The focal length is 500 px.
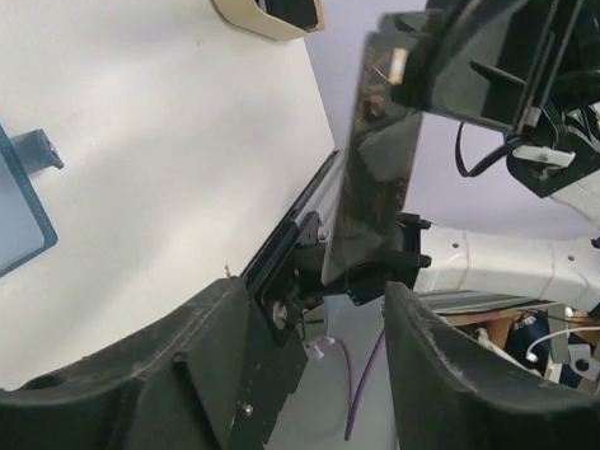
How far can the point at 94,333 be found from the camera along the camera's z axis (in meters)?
0.31

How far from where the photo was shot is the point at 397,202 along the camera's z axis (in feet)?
0.70

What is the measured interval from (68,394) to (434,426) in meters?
0.05

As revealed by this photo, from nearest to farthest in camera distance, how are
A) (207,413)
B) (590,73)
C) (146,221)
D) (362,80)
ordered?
(207,413), (362,80), (590,73), (146,221)

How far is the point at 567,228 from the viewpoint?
2.639ft

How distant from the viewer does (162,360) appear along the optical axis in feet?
0.28

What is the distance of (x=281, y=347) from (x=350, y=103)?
436 millimetres

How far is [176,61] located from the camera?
1.412 feet

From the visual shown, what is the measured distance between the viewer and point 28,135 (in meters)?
0.28

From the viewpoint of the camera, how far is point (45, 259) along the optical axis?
29.0 centimetres

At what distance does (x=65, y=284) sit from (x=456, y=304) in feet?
1.99

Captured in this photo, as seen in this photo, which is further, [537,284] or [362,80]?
[537,284]

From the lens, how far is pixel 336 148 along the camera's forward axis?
0.83 meters

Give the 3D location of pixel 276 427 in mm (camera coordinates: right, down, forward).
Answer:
(-23, 203, 496)

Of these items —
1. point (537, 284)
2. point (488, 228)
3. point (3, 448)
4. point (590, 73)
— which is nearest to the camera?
point (3, 448)

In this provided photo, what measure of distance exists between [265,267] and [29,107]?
272 millimetres

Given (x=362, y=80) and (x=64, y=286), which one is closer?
(x=362, y=80)

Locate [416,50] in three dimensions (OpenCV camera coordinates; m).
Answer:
(0.042, -0.063, 0.179)

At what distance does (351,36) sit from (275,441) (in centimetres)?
57.1

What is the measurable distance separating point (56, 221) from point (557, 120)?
32.0 centimetres

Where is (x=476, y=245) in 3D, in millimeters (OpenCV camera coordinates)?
(181, 21, 500)

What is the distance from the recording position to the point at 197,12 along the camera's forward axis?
1.539ft

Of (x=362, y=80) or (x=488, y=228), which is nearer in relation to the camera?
(x=362, y=80)
